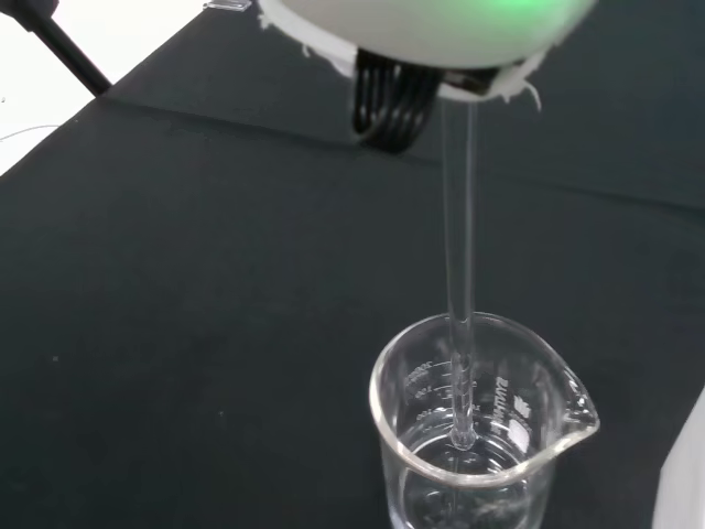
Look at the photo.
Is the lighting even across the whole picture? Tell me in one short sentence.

No, the top-left corner is blown out to white while most of the scene is dark.

From where this photo was taken, how far away is the spot at pixel x=226, y=34?

62.5 cm

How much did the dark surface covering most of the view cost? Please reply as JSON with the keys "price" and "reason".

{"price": null, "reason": "The photo doesn't show what the surface cost, so I can't tell."}

What's the distance from my viewpoint to the spot at pixel x=229, y=309?

38.9 cm

Distance between the rod @ x=459, y=287 and the spot at pixel x=485, y=237 please

4.5 cm

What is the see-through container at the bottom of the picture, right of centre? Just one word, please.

Beaker

